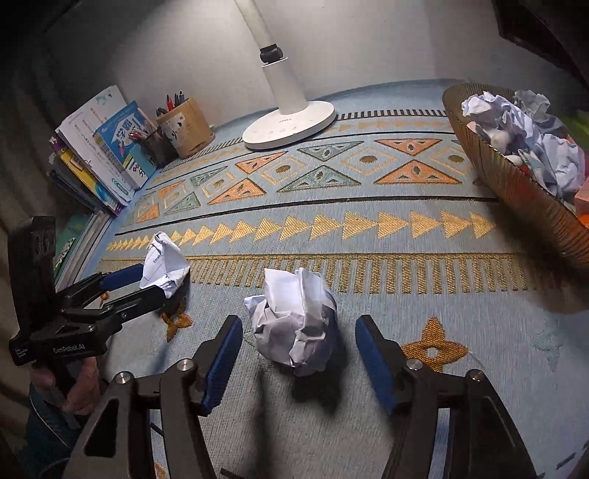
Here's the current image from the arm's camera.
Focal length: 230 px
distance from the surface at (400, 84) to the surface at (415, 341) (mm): 421
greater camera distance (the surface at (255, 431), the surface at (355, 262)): surface at (355, 262)
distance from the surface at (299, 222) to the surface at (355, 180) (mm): 71
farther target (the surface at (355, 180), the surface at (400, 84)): surface at (400, 84)
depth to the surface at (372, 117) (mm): 275
